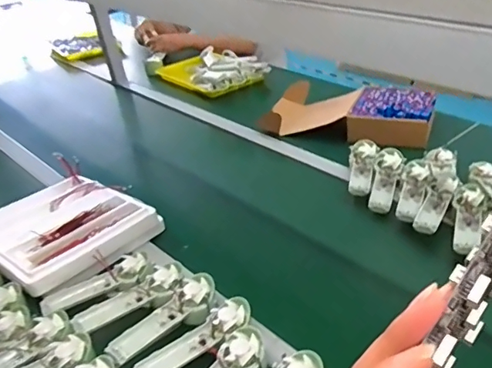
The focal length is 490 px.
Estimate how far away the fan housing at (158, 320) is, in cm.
72.0
